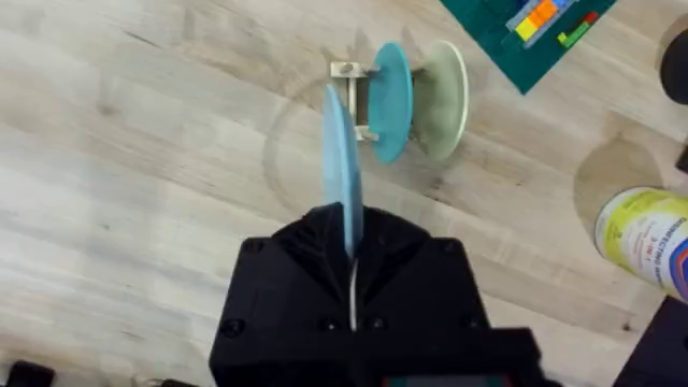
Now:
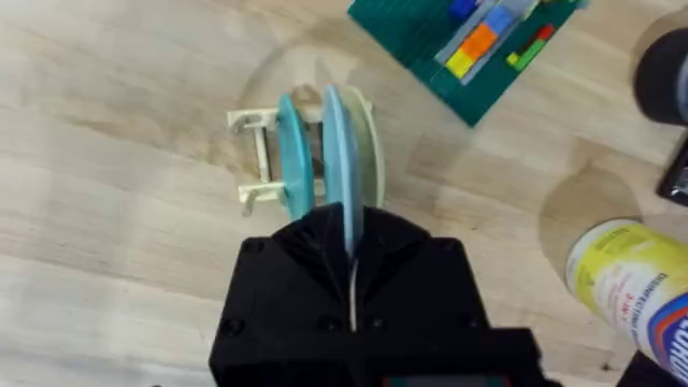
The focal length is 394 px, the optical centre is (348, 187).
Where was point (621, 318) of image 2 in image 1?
[646, 259]
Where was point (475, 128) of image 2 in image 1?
[527, 95]
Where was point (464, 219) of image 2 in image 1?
[511, 175]
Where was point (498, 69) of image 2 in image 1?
[549, 45]
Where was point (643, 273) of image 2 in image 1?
[665, 220]
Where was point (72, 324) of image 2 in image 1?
[178, 236]
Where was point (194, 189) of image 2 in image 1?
[293, 127]
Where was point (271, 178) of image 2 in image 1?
[358, 122]
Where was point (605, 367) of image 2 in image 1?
[626, 327]
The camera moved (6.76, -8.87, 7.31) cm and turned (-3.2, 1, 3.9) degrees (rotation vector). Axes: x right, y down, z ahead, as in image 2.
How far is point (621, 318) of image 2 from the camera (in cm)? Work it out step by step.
In image 1: (646, 259)
Lens distortion: small
Corrected for the turn = (646, 259) rotated by (3.2, -1, -3.9) degrees = (637, 216)
Shift in y = 216 - 318 = -102 px
Pixels from centre = 216 - 187 = 29 px
Depth = (focal length × move down - pixels from centre × move ahead) / shift = (394 × (-8.87) - 29 × 7.31) / (-102) = (-3494.78 - 211.99) / (-102) = -3706.77 / (-102) = 36.3 cm
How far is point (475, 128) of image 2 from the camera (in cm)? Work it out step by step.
In image 1: (527, 95)
Lens distortion: small
Corrected for the turn = (527, 95) rotated by (3.2, -1, -3.9) degrees = (514, 60)
Shift in y = 60 - 128 = -68 px
Pixels from centre = 60 - 187 = -127 px
Depth = (focal length × move down - pixels from centre × move ahead) / shift = (394 × (-8.87) - (-127) × 7.31) / (-68) = (-3494.78 - (-928.37)) / (-68) = -2566.41 / (-68) = 37.7 cm
